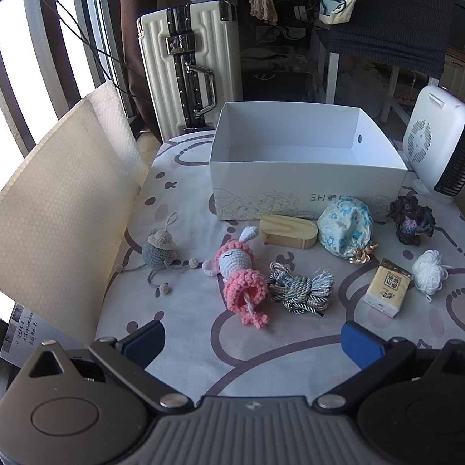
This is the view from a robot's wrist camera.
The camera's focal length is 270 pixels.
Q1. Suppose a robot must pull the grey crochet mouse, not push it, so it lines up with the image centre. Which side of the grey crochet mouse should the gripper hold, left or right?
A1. right

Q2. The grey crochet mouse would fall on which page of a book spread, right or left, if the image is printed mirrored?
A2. right

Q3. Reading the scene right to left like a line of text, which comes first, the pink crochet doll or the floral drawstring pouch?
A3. the floral drawstring pouch

